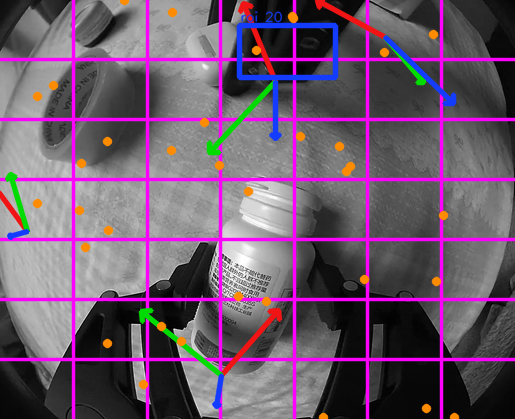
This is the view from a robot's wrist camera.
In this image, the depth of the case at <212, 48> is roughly 0.104 metres.
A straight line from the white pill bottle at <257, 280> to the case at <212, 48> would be 0.143 metres long.
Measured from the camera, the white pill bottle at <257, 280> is 0.081 metres away.
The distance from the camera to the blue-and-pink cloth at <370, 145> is 0.116 metres.
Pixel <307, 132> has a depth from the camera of 0.119 metres.
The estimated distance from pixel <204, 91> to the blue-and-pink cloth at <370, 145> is 0.121 metres.
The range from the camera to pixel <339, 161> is 0.118 metres.
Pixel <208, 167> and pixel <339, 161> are 0.085 metres apart.
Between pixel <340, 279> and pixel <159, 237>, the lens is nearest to pixel <340, 279>.
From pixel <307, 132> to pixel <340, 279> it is 0.089 metres.
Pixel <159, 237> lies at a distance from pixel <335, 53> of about 0.194 metres.
